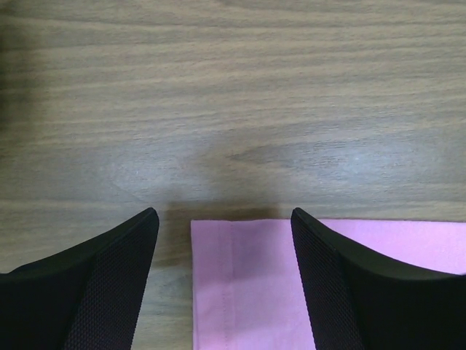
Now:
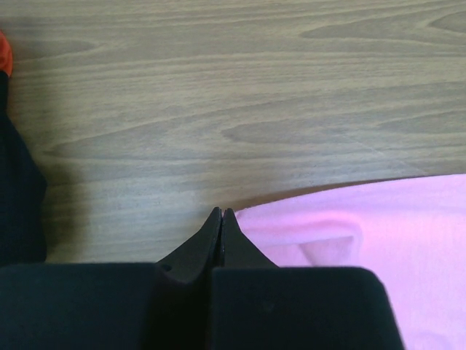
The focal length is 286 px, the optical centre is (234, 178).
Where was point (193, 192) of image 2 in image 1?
[174, 65]
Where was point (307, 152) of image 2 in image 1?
[313, 22]
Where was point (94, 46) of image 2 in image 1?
out of view
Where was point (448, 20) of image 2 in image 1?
out of view
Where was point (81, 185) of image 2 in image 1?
[39, 52]
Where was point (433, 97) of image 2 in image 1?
out of view
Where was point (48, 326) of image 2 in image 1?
on the gripper
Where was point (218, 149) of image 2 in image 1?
[205, 15]
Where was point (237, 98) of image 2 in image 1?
out of view
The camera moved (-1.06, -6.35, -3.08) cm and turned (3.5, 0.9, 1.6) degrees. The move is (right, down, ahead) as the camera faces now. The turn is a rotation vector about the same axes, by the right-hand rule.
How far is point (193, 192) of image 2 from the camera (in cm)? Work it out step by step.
Match in image 1: (174, 65)
Lens distortion: small
Corrected for the turn = (174, 65) rotated by (-3.5, -0.9, -1.6) degrees = (168, 86)
Shift in y = 86 - 192 = -106 px
Pixels from centre = 86 - 178 = -92 px
Depth = (focal length * move down - pixels from centre * move ahead) / shift = (286 * (-6.35) - (-92) * (-3.08)) / (-106) = (-1816.1 - 283.36) / (-106) = -2099.46 / (-106) = 19.8 cm
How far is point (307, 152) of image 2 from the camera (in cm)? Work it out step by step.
Match in image 1: (313, 22)
Lens distortion: small
Corrected for the turn = (313, 22) rotated by (-3.5, -0.9, -1.6) degrees = (302, 43)
Shift in y = 43 - 152 = -109 px
Pixels from centre = 43 - 178 = -135 px
Depth = (focal length * move down - pixels from centre * move ahead) / shift = (286 * (-6.35) - (-135) * (-3.08)) / (-109) = (-1816.1 - 415.8) / (-109) = -2231.9 / (-109) = 20.5 cm
